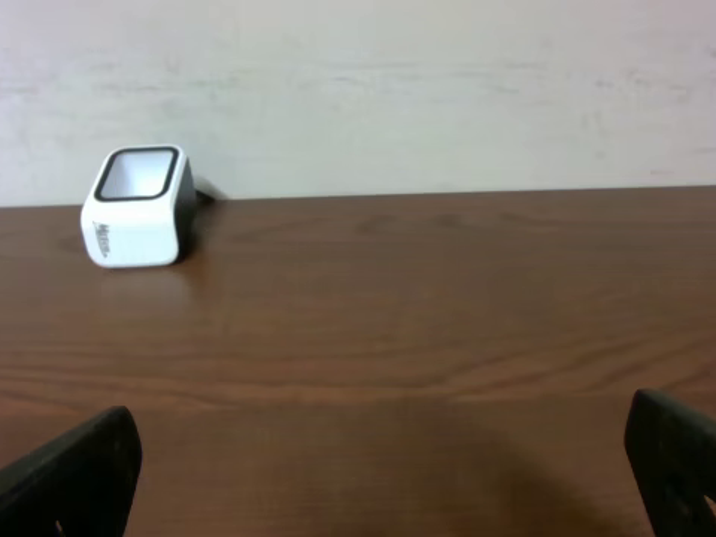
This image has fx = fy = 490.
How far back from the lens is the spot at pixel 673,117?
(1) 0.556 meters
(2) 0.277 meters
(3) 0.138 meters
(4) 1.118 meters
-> 1
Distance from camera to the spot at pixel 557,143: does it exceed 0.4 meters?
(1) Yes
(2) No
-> 1
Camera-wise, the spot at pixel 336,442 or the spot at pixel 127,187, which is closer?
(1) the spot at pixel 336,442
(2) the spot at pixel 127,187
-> 1
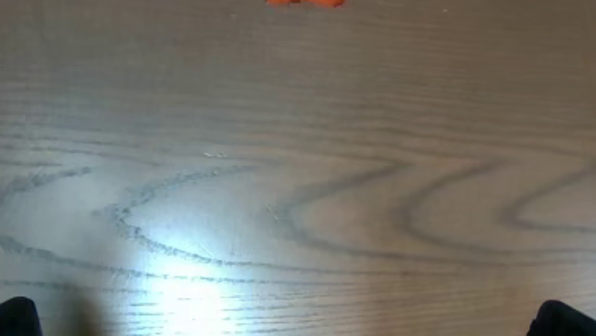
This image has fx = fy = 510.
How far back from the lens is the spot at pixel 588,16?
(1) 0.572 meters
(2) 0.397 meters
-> 2
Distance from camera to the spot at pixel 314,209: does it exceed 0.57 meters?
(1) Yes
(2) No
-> 2
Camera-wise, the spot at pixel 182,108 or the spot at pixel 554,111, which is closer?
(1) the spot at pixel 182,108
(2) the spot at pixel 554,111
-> 1
